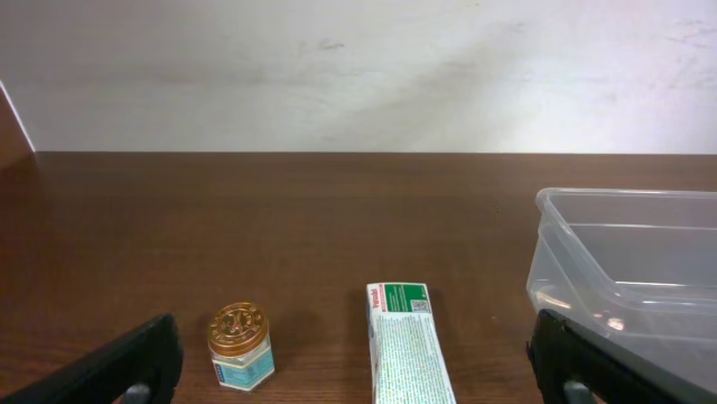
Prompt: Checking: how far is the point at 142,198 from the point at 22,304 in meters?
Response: 0.194 m.

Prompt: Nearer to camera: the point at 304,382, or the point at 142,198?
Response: The point at 304,382.

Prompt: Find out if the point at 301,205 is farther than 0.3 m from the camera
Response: Yep.

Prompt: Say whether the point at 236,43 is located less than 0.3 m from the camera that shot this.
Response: Nope.

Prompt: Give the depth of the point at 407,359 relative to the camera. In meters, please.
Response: 0.246 m.

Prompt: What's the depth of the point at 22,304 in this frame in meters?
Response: 0.329 m.

